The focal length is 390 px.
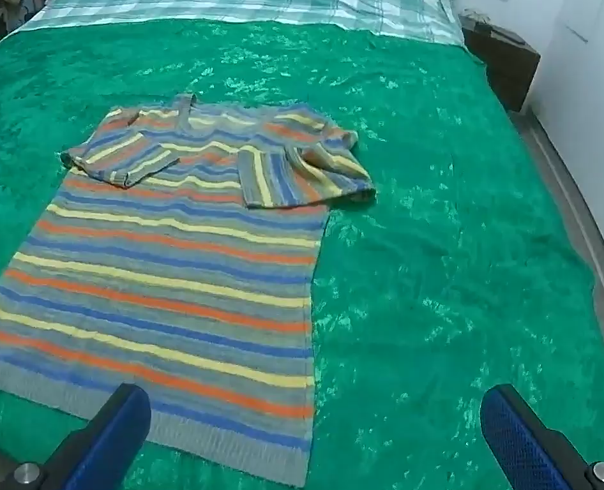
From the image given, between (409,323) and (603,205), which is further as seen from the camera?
(603,205)

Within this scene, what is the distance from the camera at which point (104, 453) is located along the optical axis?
0.252 feet

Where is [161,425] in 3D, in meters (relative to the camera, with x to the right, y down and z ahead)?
(-0.117, 0.146, 0.281)

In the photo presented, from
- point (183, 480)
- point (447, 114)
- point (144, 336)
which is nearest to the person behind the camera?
point (183, 480)

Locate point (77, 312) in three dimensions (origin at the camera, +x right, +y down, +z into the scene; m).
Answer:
(-0.228, 0.065, 0.346)

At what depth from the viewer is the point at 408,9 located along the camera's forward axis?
1.300 m

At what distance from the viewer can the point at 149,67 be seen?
78.6 cm

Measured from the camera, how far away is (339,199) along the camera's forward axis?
1.603 ft

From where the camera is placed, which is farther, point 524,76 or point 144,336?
point 524,76

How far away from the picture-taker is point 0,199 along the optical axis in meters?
0.453

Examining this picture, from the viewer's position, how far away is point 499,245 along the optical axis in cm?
44.0

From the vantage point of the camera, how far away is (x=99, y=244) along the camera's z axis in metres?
0.411

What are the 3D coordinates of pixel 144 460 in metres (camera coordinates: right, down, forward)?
(-0.128, 0.169, 0.260)

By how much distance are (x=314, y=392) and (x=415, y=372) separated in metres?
0.094

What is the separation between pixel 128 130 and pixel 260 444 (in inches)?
20.44

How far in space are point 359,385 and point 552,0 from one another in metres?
2.243

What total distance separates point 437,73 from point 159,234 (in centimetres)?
77.5

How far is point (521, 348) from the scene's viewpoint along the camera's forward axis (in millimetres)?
343

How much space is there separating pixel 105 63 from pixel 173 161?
1.772 feet

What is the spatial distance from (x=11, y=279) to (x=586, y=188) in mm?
1783

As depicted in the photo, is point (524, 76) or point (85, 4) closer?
point (85, 4)

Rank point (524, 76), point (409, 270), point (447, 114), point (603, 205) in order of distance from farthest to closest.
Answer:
point (524, 76)
point (603, 205)
point (447, 114)
point (409, 270)

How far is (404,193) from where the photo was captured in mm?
504
